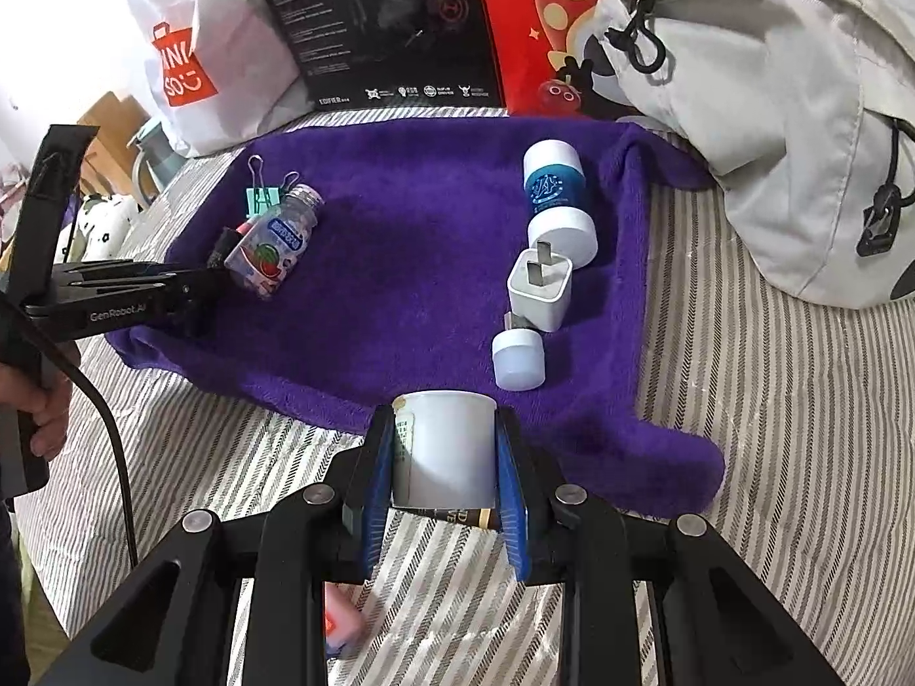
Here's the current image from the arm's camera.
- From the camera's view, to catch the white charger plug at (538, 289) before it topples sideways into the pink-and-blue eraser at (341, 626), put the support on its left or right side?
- left
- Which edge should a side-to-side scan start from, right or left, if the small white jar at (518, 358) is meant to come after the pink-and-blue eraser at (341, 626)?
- left
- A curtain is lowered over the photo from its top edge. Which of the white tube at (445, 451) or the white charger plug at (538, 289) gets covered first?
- the white charger plug
